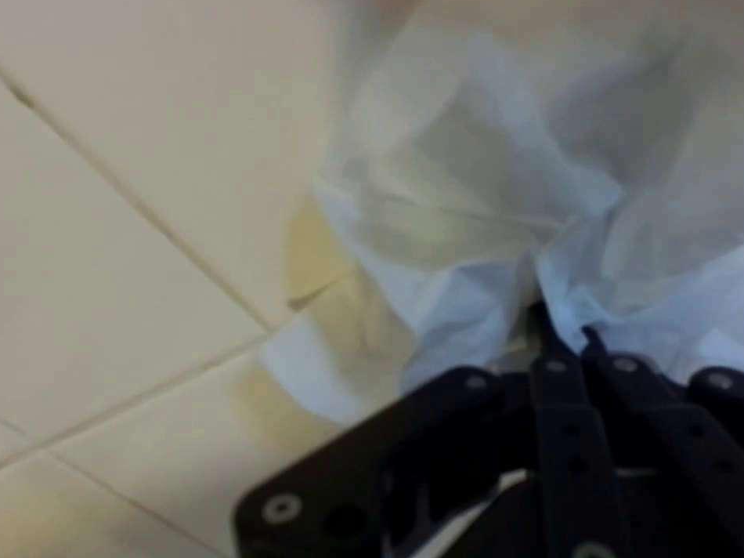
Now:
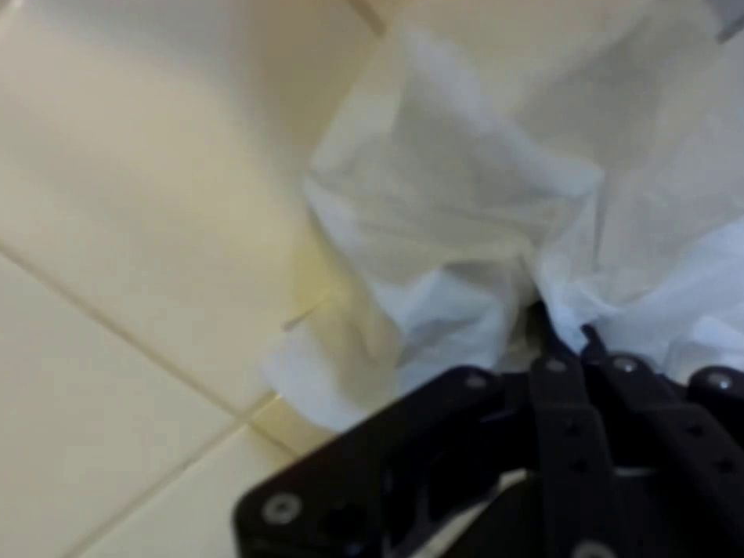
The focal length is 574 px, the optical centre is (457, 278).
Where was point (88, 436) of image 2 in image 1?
[112, 323]
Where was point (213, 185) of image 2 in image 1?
[292, 94]
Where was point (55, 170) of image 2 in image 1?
[119, 44]
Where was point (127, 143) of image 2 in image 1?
[205, 29]
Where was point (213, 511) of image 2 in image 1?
[226, 410]
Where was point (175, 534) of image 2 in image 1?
[184, 424]
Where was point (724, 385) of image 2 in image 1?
on the gripper
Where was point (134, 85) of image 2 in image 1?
out of view
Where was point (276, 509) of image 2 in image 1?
on the gripper
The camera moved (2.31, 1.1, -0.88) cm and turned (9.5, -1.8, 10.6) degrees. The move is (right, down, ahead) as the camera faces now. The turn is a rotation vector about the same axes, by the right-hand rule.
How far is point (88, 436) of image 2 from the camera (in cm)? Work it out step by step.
Same point in image 1: (112, 323)
Lens distortion: small
With the camera's turn undone = (112, 323) rotated by (-9.5, 1.8, -10.6) degrees = (147, 482)
Disparity in x = 147 - 88 = 59 px
Pixels from centre = 147 - 457 = -310 px
Depth = (focal length * move right - pixels from centre * move ahead) / disparity = (574 * 2.31 - (-310) * (-0.88)) / 59 = (1325.94 - 272.8) / 59 = 1053.14 / 59 = 17.8 cm
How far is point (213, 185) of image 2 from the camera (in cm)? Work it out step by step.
Same point in image 1: (292, 94)
Lens distortion: small
With the camera's turn undone = (292, 94) rotated by (-9.5, 1.8, -10.6) degrees = (295, 225)
Disparity in x = 295 - 213 = 82 px
Pixels from centre = 295 - 457 = -162 px
Depth = (focal length * move right - pixels from centre * move ahead) / disparity = (574 * 2.31 - (-162) * (-0.88)) / 82 = (1325.94 - 142.56) / 82 = 1183.38 / 82 = 14.4 cm
